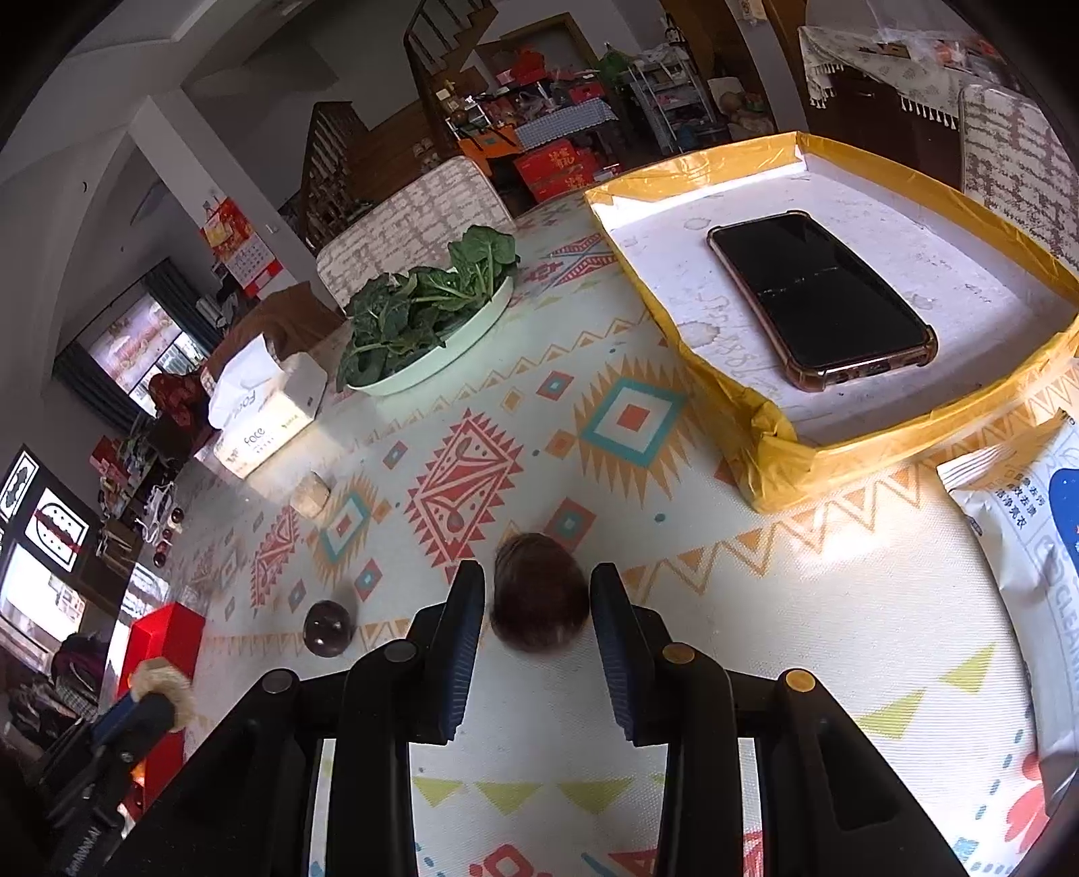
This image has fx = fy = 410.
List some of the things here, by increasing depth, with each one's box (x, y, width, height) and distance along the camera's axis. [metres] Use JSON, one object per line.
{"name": "black smartphone", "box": [707, 210, 230, 181], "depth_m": 0.139}
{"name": "dark round fruit", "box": [303, 600, 51, 58], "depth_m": 0.166}
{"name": "small beige cork", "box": [291, 472, 39, 47], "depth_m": 0.258}
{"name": "green leafy vegetable", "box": [337, 226, 182, 164], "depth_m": 0.266}
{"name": "white plastic packet", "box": [208, 335, 76, 94], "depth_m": 0.368}
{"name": "white tissue box", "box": [213, 352, 115, 126], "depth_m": 0.372}
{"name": "patterned fabric chair", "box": [316, 157, 199, 151], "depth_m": 0.704}
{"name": "red box", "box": [515, 138, 63, 48], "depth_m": 1.625}
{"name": "red box", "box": [529, 158, 66, 44], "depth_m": 1.684}
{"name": "red wall calendar", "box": [200, 198, 83, 100], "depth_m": 1.777}

